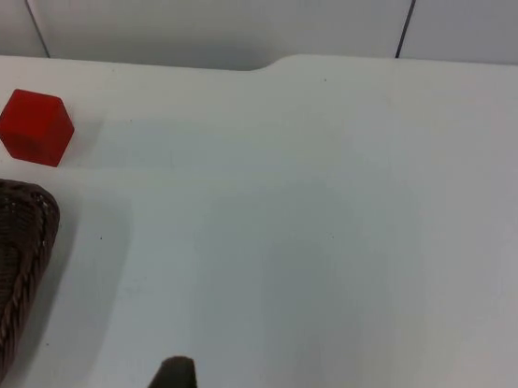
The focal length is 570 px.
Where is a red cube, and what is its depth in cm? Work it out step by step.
Pixel: (35, 126)
Endpoints: (27, 161), (42, 93)
Size in the image = sqrt((42 - 27)^2 + (161 - 93)^2) = 70 px
True size ≈ 6.7 cm
Distance = focal length * true size / size in the image = 570 * 6.7 / 70 = 54.6 cm
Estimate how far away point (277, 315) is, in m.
0.481
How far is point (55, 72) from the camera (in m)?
0.626
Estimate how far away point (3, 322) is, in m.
0.419
